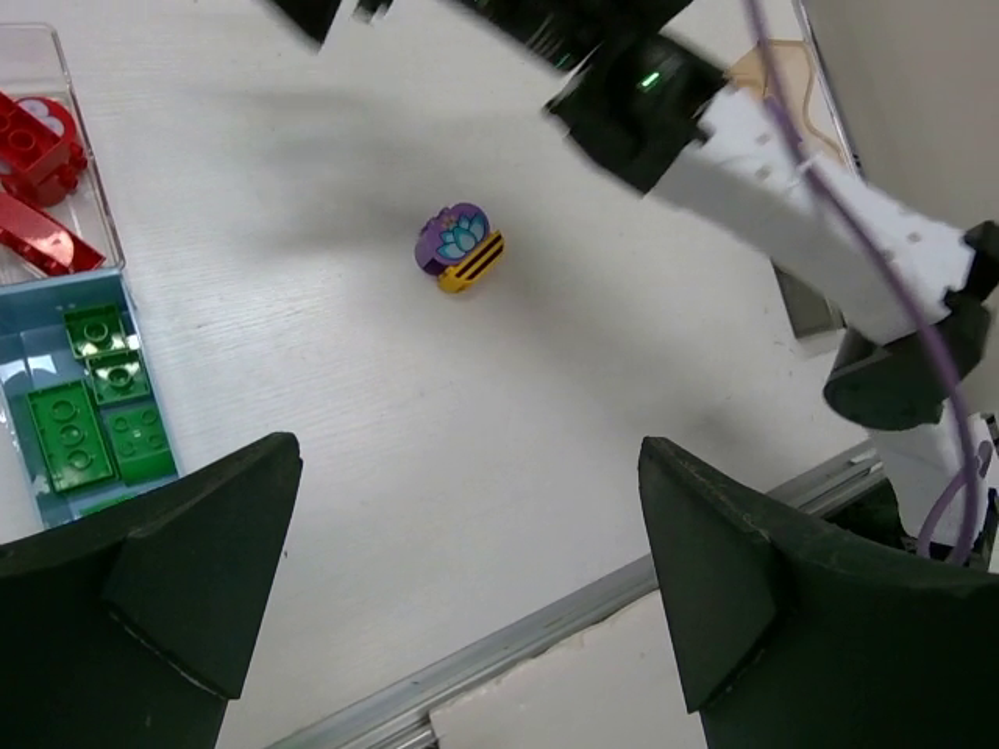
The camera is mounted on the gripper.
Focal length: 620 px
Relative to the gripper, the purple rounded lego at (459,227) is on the left.
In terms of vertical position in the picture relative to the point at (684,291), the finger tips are further down.
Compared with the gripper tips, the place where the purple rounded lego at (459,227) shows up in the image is higher.
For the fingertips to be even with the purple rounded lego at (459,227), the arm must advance 33.4 centimeters.
